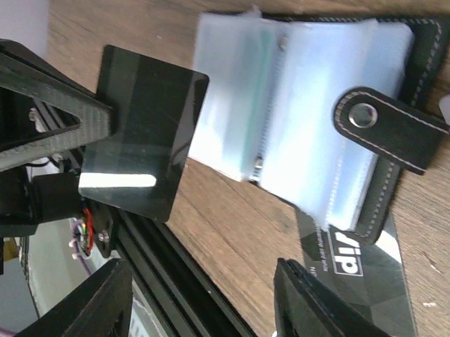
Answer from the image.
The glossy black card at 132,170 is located 9.2 cm from the end effector's fingertips.
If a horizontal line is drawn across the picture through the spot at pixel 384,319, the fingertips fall above it.
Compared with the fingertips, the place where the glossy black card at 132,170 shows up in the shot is higher.
